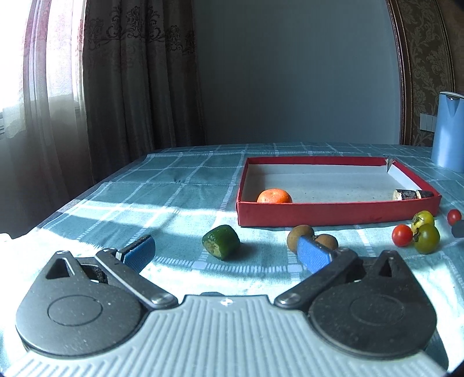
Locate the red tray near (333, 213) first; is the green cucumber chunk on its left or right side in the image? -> left
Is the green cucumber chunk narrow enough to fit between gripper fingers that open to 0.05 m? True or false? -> true
